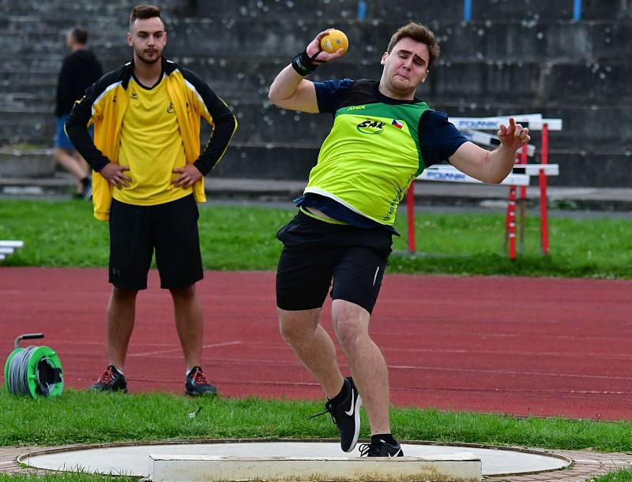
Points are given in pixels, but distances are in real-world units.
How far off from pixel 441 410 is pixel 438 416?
681 mm

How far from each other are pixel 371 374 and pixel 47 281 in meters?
16.4

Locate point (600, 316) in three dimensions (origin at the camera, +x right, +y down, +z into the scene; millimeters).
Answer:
(2510, 668, 23719)

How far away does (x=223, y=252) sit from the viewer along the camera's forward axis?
31719 millimetres

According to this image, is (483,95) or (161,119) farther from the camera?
(483,95)

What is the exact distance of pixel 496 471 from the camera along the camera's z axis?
12.6 metres

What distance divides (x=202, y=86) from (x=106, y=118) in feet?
2.15

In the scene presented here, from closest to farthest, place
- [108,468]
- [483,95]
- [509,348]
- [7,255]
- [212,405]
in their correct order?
[108,468] → [212,405] → [509,348] → [7,255] → [483,95]

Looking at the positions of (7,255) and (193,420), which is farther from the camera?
(7,255)

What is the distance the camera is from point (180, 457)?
11484 mm

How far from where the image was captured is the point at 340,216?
12.8 meters

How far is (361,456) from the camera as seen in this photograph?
12352mm

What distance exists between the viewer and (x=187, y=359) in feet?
56.5

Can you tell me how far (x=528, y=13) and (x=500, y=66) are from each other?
4.55 meters

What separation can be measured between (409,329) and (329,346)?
8.83 metres

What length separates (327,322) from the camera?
22859 mm

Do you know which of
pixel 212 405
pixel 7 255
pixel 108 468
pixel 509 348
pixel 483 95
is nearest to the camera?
pixel 108 468

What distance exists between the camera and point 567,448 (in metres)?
14.0

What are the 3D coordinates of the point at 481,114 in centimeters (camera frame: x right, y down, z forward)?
(284, -217, 4619)

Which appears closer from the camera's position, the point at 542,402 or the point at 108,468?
the point at 108,468

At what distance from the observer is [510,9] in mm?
52500

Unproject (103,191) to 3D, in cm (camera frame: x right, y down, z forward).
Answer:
(-136, -32, 1725)

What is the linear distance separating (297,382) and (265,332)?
4171mm
